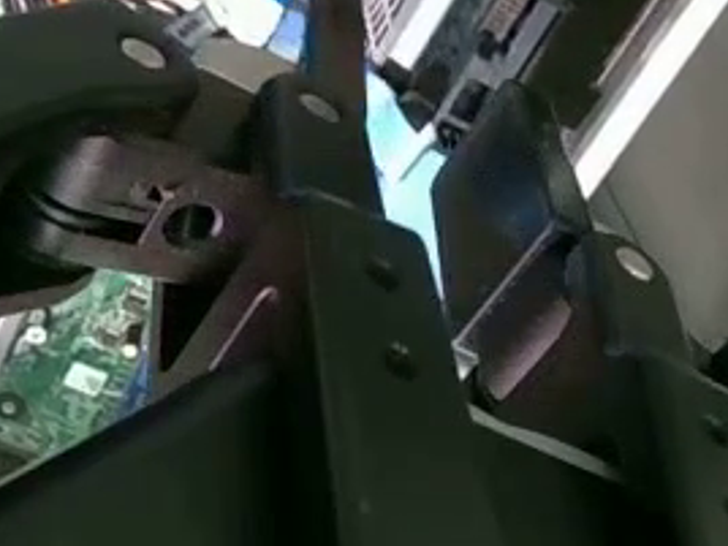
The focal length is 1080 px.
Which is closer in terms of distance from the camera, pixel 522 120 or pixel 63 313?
pixel 522 120

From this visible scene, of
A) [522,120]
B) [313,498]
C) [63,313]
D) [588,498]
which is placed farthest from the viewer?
[63,313]

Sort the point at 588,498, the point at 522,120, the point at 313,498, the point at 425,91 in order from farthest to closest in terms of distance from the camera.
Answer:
the point at 425,91 > the point at 522,120 > the point at 588,498 > the point at 313,498

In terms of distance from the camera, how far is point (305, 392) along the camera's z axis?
80 millimetres

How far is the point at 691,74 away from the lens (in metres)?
0.295

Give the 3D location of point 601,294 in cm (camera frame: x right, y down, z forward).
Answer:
(2.5, 0.2, 11.5)

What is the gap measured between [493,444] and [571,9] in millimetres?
105

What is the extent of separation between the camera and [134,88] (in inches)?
3.97

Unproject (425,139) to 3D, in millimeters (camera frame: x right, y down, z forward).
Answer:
(11, -23, 187)

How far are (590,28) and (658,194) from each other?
0.391ft

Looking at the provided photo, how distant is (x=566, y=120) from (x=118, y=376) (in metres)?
0.241

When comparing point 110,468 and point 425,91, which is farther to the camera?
point 425,91

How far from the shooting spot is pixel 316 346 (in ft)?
0.265

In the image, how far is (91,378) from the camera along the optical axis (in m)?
0.386

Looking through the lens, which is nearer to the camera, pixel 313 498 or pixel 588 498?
pixel 313 498

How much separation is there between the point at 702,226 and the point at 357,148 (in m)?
0.171

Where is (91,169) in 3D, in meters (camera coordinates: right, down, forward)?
(-0.026, -0.010, 0.101)

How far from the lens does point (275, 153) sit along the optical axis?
0.345 feet

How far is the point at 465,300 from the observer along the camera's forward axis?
13.6 centimetres

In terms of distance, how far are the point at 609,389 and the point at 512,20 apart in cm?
9.2

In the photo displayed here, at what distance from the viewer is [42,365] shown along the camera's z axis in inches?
15.02

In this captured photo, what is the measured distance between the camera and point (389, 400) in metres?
0.079
